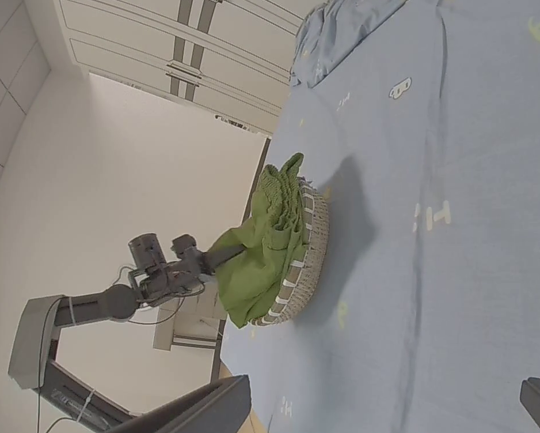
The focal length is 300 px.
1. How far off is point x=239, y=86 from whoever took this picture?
200.1 cm
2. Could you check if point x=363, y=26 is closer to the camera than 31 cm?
no
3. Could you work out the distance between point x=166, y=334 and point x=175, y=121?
227.5 cm
